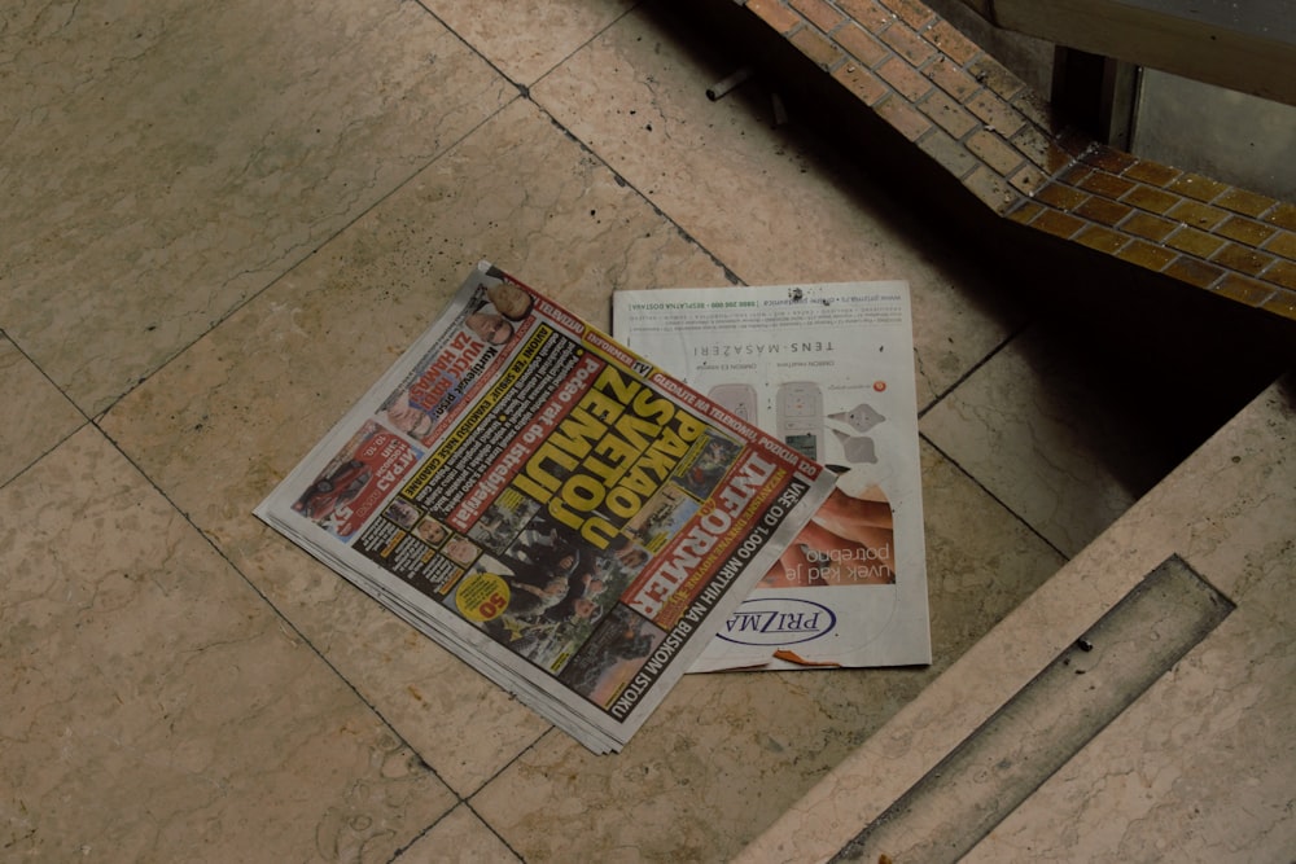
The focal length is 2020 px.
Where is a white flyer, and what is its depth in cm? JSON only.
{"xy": [835, 425], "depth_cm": 161.2}
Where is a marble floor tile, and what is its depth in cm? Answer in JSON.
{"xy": [346, 349], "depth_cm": 164.6}
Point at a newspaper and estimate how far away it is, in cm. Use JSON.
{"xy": [548, 507], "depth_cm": 159.8}
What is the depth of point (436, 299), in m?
1.658
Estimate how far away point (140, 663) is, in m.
1.576
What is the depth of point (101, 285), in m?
1.672
